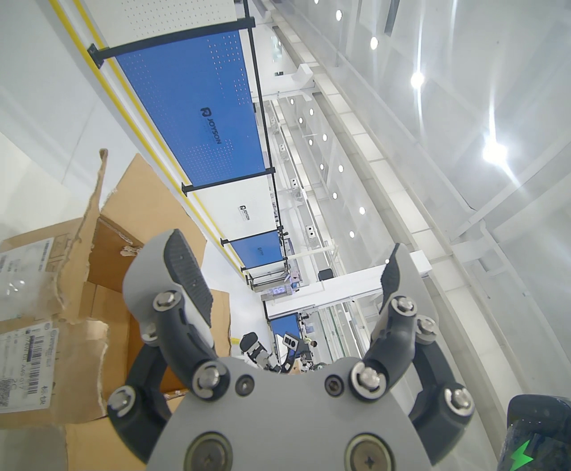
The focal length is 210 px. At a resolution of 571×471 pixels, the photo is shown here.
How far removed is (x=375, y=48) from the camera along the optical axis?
5.234 meters

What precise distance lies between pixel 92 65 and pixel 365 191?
6327 mm

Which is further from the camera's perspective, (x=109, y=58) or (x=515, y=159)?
(x=515, y=159)

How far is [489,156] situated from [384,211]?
8.955ft

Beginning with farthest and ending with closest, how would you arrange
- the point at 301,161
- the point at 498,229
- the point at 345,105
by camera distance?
the point at 301,161
the point at 345,105
the point at 498,229

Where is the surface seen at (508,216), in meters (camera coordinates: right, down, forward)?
(3.942, -0.334, 3.604)

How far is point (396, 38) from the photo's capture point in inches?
180.06

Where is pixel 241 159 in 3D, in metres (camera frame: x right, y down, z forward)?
(-0.551, -0.853, 2.384)

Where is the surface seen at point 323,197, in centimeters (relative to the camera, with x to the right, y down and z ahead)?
(120.7, -141.1, 788.3)

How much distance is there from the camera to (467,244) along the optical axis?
4467 millimetres

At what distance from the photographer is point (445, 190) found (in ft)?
15.290

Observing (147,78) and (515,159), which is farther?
(515,159)

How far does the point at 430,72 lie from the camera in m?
4.138

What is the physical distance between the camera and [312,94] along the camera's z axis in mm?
7800

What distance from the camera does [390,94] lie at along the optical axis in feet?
17.331

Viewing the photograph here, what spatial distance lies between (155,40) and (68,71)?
615 millimetres

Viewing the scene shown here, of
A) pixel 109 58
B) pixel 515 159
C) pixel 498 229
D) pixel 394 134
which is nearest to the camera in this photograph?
pixel 109 58

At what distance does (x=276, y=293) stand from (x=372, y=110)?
5.849 m

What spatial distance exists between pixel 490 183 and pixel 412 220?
1.786 metres

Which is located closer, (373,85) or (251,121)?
(251,121)

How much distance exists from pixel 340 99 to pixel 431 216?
188.52 inches

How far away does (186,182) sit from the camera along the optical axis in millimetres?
2506

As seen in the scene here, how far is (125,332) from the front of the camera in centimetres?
45.6
